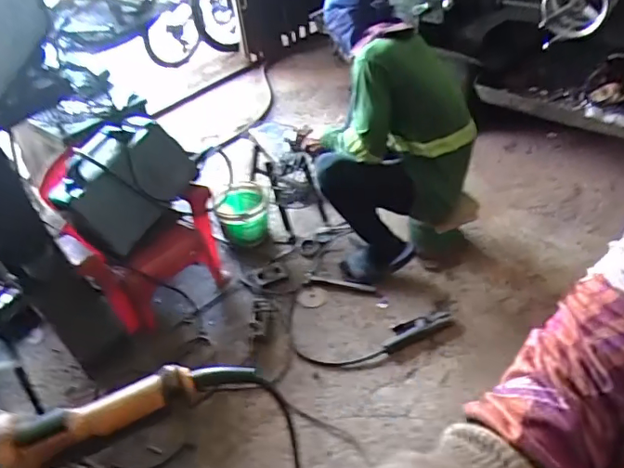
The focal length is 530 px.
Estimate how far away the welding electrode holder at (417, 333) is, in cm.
160.2
